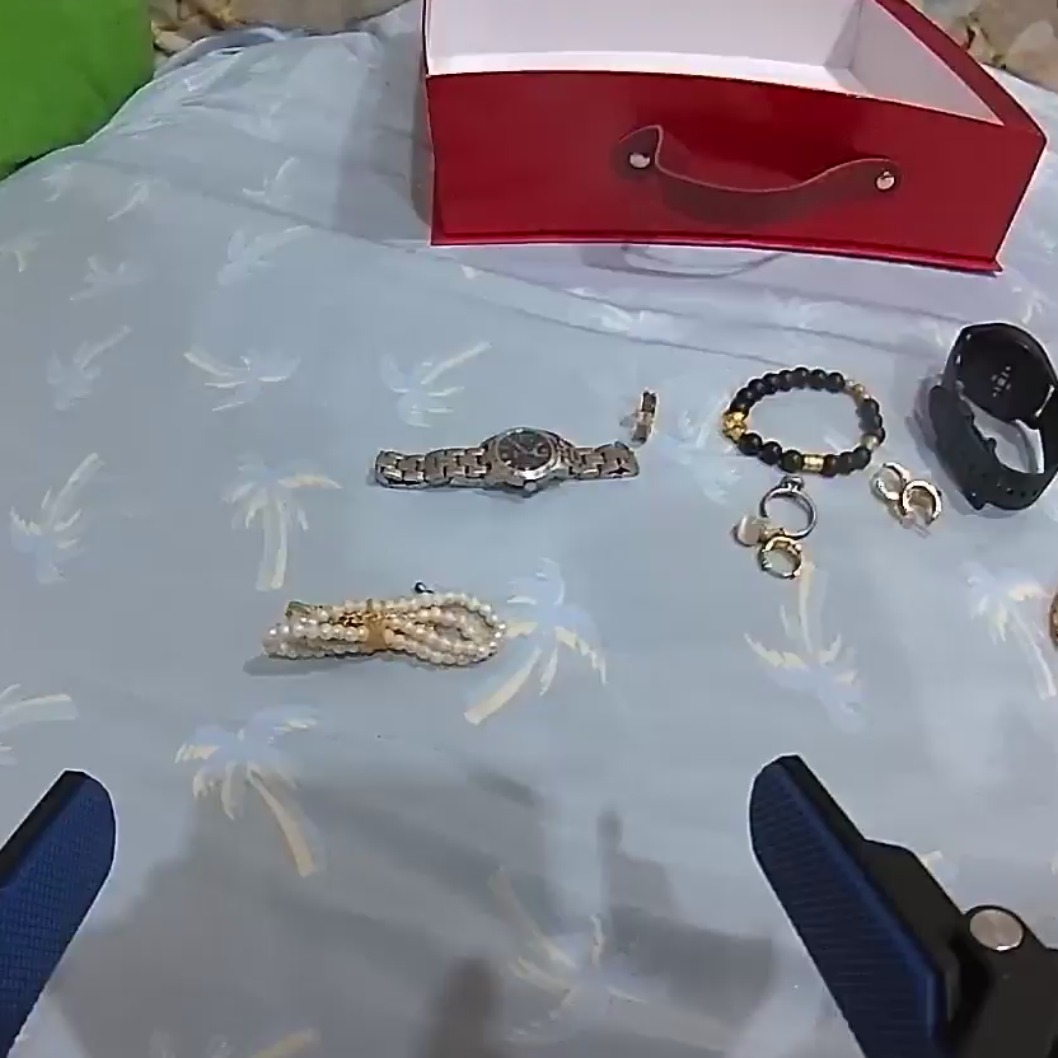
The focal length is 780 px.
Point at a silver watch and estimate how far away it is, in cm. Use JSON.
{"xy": [528, 458], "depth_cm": 26.0}
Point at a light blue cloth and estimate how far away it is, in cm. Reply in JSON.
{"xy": [436, 1031], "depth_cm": 16.4}
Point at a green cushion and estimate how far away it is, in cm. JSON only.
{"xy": [27, 68], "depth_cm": 47.4}
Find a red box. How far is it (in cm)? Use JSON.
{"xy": [605, 90], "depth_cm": 29.4}
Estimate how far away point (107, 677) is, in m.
0.231
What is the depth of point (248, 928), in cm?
18.2
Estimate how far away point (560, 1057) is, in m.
0.157
